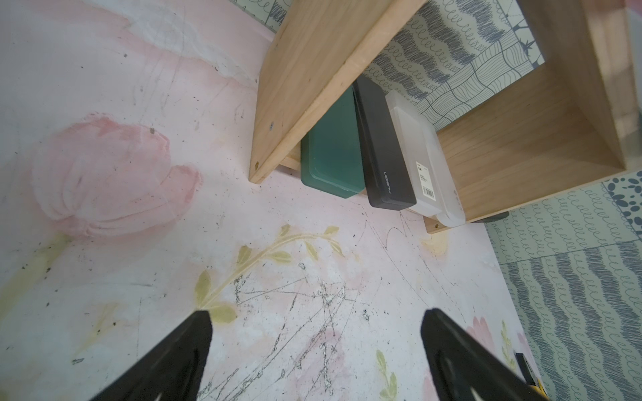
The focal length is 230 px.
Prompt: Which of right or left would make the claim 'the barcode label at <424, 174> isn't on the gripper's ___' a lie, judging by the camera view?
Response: right

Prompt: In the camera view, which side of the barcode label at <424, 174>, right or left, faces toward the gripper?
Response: left

